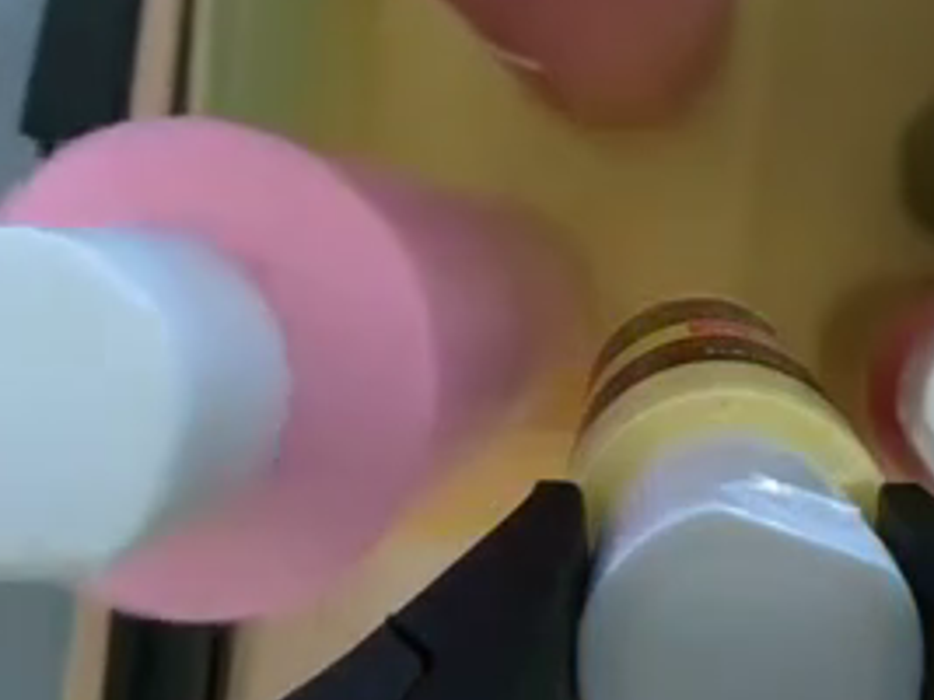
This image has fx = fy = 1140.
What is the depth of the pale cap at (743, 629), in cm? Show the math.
Real size ≈ 2.5 cm
Endpoints: (593, 589), (918, 676)
Size in the image = sqrt((918 - 593)^2 + (676 - 589)^2) = 336 px
Distance from the camera = focal length * real size / size in the image = 1140 * 2.5 / 336 = 8.5 cm
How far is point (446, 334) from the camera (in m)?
0.113
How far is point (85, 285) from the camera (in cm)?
8.5
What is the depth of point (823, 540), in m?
0.084
